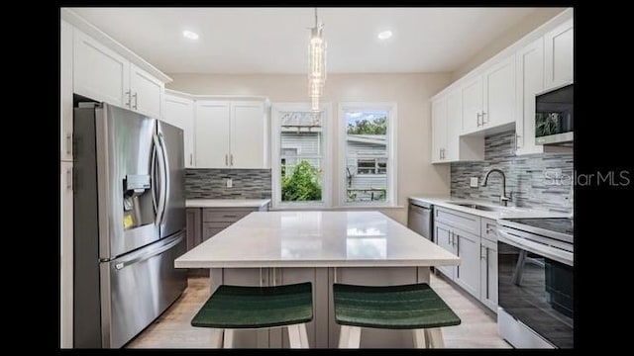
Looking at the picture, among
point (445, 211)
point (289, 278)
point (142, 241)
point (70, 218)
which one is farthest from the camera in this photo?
point (445, 211)

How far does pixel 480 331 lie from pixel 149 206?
2.70 meters

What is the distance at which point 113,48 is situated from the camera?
2.26 meters

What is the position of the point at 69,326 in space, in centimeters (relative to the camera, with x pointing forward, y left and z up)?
(190, 150, -90)

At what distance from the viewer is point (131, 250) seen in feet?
7.16

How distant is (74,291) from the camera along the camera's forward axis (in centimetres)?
193

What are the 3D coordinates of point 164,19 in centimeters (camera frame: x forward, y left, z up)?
(281, 136, 143)

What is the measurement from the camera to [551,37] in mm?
2111

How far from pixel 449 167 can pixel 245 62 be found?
121 inches

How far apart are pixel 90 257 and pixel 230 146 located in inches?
88.1

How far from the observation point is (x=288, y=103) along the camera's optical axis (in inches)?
170

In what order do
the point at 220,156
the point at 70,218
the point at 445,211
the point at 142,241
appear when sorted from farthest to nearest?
the point at 220,156 > the point at 445,211 > the point at 142,241 > the point at 70,218

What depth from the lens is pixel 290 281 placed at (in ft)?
5.04

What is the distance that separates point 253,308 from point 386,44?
309cm

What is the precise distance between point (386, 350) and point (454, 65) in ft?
12.2

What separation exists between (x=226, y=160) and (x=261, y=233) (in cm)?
242

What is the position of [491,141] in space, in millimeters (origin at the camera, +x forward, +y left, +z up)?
(3443, -1922, 398)

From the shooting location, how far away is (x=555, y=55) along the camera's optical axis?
6.79 ft

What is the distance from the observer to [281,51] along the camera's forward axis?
355 cm

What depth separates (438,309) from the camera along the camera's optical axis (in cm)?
117

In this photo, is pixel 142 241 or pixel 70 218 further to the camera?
pixel 142 241

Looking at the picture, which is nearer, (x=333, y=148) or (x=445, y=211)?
(x=445, y=211)

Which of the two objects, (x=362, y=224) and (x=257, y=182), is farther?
(x=257, y=182)
